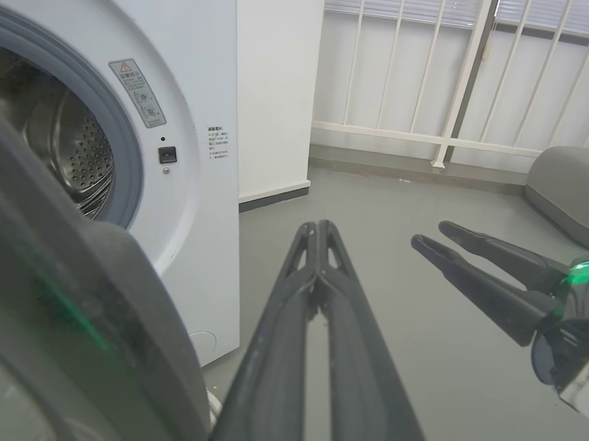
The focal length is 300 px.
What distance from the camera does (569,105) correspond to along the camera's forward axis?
140.9cm

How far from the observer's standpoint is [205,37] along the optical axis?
1.172 feet

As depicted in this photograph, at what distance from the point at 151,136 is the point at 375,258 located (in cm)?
80.5

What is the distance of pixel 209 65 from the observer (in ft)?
1.23

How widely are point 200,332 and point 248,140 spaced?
0.72 m

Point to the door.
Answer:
(24, 275)

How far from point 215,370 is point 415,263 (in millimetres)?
702

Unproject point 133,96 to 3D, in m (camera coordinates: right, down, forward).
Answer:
(-0.190, -0.147, 0.365)

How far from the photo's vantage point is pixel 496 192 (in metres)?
1.56

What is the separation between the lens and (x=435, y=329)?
2.520 ft

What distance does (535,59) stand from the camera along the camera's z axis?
53.99 inches

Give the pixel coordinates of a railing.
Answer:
(460,92)

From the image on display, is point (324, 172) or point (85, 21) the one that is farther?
point (324, 172)

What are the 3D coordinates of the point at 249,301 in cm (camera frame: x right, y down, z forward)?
(-11.9, 21.6, 82.1)

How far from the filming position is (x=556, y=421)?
56.5 centimetres

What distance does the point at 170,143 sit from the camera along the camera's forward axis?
413 mm

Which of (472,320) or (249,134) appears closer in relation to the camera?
(472,320)

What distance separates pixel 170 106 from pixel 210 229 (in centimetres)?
19.1

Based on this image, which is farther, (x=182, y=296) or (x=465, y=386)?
(x=465, y=386)
